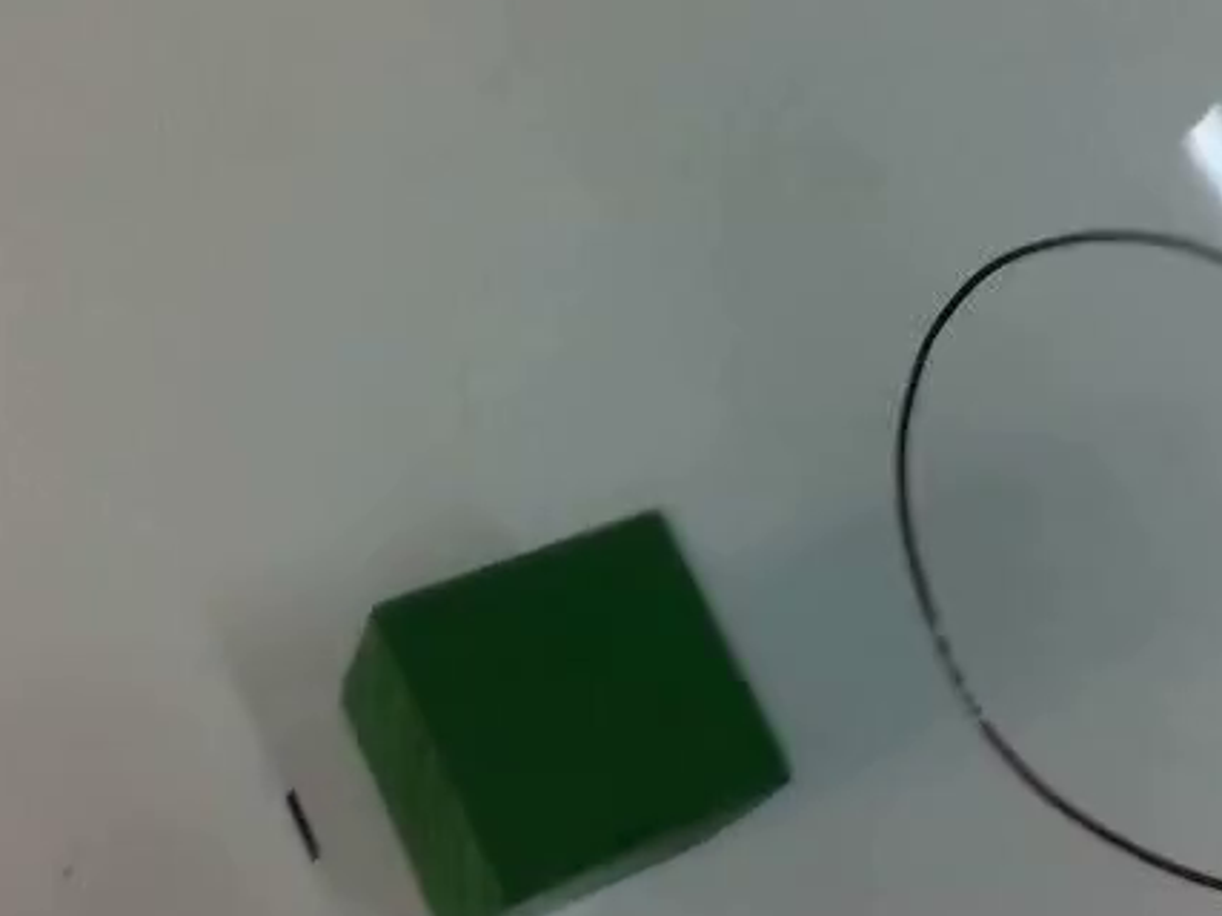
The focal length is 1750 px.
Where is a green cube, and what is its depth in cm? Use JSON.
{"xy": [556, 714], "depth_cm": 25.8}
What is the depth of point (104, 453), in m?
0.304
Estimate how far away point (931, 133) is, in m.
0.394
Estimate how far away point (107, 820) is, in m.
0.280
